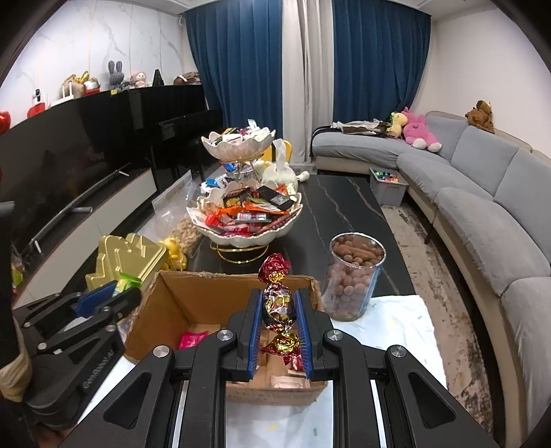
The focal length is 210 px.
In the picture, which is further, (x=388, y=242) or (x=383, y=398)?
(x=388, y=242)

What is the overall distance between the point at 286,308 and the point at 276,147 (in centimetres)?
72.1

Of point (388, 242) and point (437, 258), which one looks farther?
point (437, 258)

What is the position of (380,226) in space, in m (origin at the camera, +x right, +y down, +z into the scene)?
(0.324, -0.035, 0.628)

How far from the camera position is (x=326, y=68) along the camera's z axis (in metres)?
1.806

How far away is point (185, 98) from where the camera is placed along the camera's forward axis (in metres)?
1.846

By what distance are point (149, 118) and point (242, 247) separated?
1797mm

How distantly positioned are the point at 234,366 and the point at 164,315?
0.935 ft

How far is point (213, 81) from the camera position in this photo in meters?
1.989

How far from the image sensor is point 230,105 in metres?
2.138

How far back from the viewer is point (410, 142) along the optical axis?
167.0 centimetres

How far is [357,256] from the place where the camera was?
1.221ft

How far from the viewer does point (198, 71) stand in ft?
6.320

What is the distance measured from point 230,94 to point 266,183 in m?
2.166

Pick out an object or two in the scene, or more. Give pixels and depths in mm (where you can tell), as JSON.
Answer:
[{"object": "tiered bowl", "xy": [248, 234]}, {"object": "foil candy", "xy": [278, 305], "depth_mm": 107}]

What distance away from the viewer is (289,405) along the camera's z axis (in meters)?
0.248

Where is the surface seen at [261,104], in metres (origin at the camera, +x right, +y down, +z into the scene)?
(-0.201, -1.531, 2.108)

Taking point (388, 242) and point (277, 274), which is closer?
point (277, 274)
